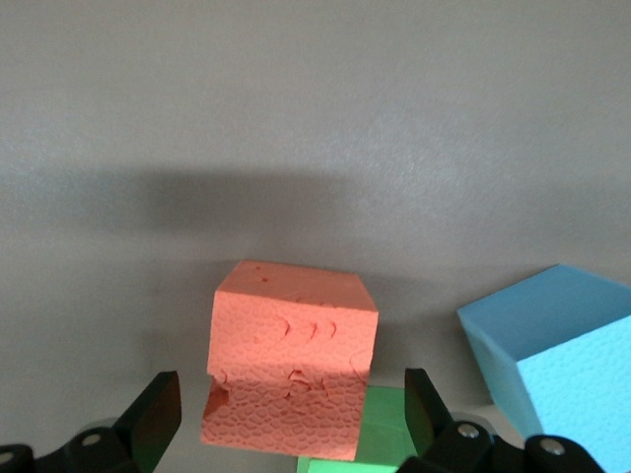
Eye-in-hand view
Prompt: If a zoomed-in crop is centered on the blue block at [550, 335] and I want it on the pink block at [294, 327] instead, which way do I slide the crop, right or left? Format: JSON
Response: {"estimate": "left"}

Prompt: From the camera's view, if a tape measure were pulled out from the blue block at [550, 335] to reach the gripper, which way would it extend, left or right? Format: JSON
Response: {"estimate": "left"}

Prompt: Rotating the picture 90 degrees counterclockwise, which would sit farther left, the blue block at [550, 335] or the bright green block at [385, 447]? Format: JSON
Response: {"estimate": "the blue block"}

